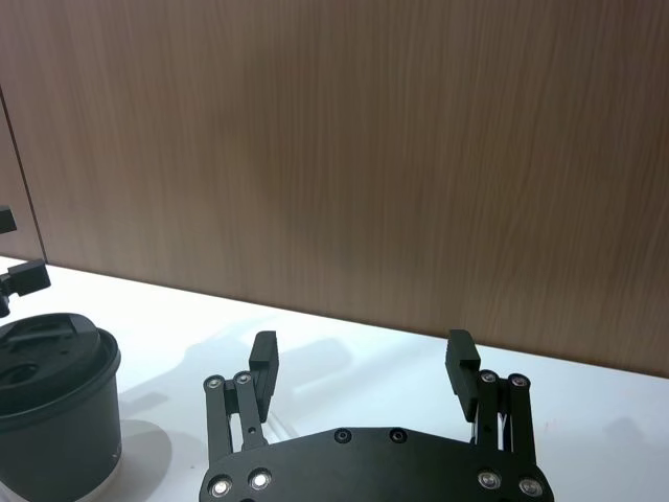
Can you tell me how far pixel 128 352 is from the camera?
1.373 feet

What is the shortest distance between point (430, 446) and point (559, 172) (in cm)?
31.9

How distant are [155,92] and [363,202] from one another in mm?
263

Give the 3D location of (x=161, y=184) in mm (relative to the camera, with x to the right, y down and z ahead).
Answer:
(-212, -81, 497)

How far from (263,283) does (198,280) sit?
0.321ft

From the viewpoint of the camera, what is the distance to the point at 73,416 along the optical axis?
228 millimetres

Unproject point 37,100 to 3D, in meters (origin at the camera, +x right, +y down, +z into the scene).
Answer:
(-0.377, -0.189, 0.512)

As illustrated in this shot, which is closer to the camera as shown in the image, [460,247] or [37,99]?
[460,247]

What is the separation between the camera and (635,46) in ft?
0.997

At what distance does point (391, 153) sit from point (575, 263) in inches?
7.81

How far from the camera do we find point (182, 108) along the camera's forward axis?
44.9 centimetres

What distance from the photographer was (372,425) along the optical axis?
13.13 inches

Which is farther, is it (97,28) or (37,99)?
(37,99)

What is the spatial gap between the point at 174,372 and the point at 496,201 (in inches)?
13.52

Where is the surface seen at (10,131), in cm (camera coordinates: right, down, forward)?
(-43.6, -16.1, 54.5)

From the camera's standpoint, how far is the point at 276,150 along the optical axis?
1.414ft

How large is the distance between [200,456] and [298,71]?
343 mm

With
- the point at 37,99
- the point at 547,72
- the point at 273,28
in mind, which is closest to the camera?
the point at 547,72

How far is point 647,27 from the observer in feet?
0.977

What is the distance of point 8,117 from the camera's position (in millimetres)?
538

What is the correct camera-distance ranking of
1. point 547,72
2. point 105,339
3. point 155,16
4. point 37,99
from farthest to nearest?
point 37,99 → point 155,16 → point 547,72 → point 105,339

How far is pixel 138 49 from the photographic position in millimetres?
440
